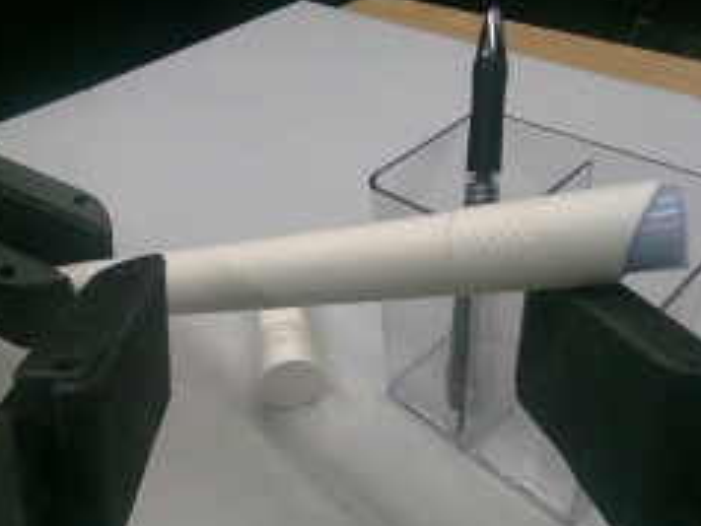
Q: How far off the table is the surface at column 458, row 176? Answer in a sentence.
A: It's 0.084m up.
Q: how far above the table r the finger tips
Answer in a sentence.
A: I'd estimate 0.136m.
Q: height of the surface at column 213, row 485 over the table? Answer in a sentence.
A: It's 0.000m up.
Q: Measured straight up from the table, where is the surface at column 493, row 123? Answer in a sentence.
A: Its height is 0.104m.
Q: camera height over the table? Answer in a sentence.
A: It's 0.212m up.
